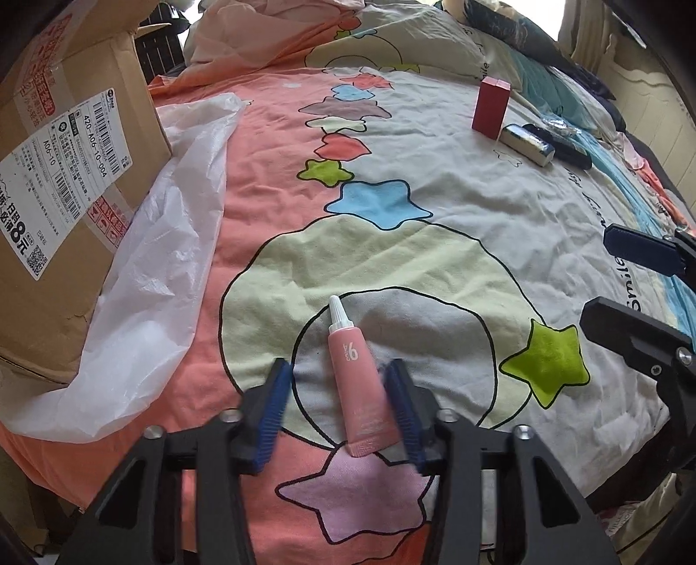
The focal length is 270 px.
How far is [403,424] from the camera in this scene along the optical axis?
8.6 cm

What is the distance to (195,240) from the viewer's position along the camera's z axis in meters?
0.144

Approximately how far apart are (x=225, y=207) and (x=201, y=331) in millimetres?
91

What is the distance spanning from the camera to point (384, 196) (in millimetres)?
172

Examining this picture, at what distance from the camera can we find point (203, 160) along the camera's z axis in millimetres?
154

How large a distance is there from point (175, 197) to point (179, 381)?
11.9 centimetres

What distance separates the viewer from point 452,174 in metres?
0.184

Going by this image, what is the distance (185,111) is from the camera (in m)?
0.238

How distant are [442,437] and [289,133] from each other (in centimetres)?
25.2

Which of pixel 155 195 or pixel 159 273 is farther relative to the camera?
pixel 155 195

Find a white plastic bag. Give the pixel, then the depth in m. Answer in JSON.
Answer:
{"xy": [152, 283], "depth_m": 0.125}

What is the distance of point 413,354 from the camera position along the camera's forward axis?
124 mm

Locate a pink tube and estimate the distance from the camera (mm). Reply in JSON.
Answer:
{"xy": [359, 383], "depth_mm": 109}

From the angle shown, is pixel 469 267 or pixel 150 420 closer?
pixel 150 420

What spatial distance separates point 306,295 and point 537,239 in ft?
0.579

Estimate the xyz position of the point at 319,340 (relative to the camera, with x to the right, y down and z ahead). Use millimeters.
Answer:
(-9, 20, 126)

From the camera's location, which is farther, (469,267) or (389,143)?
(389,143)

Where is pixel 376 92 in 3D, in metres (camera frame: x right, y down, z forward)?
(0.051, -0.271, 0.273)

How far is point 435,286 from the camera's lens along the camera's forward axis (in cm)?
13.7
